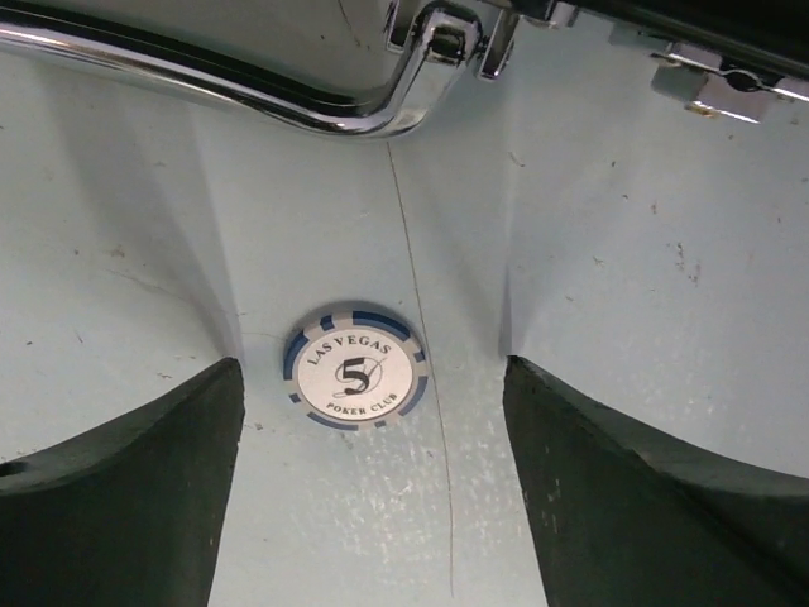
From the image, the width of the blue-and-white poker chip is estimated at 4.0 centimeters.
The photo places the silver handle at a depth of 10.3 centimeters.
